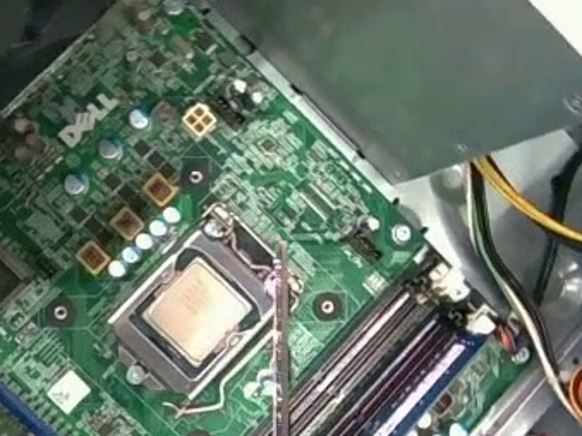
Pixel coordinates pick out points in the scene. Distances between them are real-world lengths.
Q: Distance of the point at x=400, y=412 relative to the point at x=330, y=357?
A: ~0.034 m
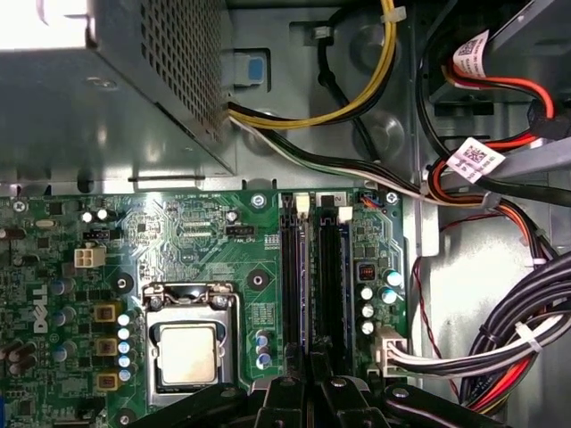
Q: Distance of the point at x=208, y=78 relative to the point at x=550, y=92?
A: ~0.176 m
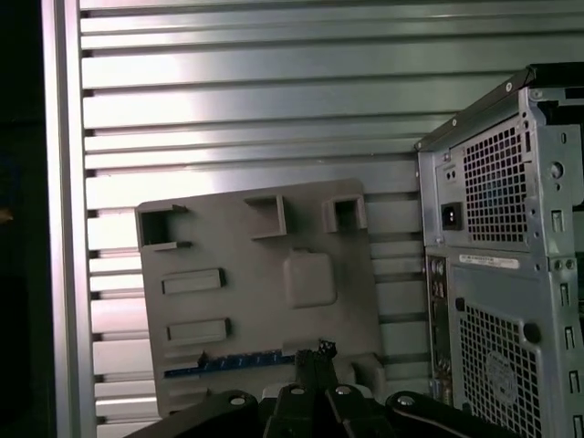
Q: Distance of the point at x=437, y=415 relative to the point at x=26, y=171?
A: ~1.406 m
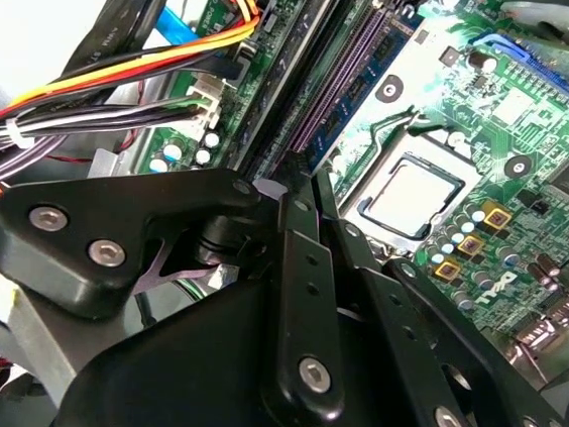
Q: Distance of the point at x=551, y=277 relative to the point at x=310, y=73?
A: ~0.165 m
